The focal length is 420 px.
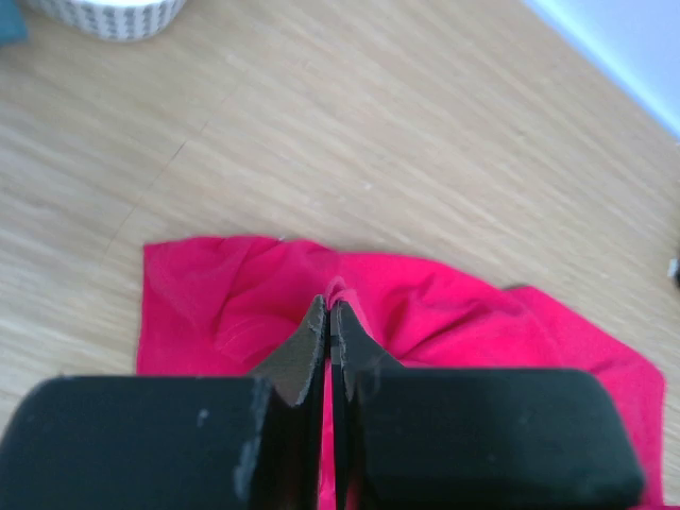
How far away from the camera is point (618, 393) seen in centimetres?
48.5

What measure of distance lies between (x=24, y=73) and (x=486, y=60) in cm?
43.1

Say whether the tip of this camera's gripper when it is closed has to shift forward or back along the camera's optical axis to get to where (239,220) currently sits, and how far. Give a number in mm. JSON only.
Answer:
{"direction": "forward", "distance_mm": 184}

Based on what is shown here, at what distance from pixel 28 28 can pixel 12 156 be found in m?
0.092

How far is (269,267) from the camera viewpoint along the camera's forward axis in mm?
314

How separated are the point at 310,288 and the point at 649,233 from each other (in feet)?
1.648

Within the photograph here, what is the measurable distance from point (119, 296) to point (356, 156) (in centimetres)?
22.8

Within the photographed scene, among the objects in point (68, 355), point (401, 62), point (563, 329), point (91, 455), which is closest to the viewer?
point (91, 455)

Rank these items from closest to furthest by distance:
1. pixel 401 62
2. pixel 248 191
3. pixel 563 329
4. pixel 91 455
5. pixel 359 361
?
pixel 91 455, pixel 359 361, pixel 248 191, pixel 401 62, pixel 563 329

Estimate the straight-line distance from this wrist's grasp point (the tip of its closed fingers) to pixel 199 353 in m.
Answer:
0.195

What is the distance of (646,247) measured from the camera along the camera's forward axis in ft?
1.804

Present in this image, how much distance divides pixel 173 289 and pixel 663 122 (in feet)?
2.274

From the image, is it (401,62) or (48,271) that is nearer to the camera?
(48,271)

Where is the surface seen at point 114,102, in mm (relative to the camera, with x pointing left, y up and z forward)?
(167, 114, 305)

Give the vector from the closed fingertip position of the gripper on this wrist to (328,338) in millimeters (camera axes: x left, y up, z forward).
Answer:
(0, -3, -39)

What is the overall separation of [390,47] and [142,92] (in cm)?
23.8

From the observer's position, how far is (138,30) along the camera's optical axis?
291mm

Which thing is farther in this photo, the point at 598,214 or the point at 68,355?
the point at 598,214

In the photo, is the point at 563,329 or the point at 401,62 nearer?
the point at 401,62

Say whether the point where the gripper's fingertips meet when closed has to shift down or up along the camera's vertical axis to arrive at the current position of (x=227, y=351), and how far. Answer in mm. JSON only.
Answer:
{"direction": "down", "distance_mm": 50}

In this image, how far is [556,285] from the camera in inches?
18.59

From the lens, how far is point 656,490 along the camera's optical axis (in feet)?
1.635

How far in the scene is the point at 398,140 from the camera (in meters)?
0.406

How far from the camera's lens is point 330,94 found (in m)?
0.380

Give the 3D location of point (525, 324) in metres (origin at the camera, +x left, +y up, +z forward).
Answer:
(-0.178, -0.065, 0.400)

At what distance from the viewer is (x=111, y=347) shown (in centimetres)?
28.8

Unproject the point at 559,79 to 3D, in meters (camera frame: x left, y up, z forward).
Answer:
(-0.271, 0.221, 0.512)
